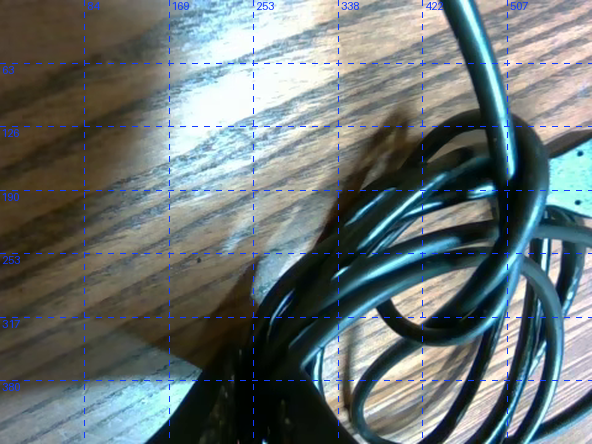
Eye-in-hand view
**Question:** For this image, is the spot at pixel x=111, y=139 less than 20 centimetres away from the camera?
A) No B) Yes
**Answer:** B

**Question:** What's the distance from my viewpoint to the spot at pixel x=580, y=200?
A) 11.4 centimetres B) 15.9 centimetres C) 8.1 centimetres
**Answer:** A

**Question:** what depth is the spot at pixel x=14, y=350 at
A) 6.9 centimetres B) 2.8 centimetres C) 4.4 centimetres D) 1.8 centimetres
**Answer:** A

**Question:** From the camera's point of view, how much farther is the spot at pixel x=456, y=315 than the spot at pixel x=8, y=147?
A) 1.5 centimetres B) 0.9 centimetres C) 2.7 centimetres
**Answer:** C

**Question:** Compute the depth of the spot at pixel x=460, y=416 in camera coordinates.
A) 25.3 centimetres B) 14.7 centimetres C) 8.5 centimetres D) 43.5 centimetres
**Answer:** B

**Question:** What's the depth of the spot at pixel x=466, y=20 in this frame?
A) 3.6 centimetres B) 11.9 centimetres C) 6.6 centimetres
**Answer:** C

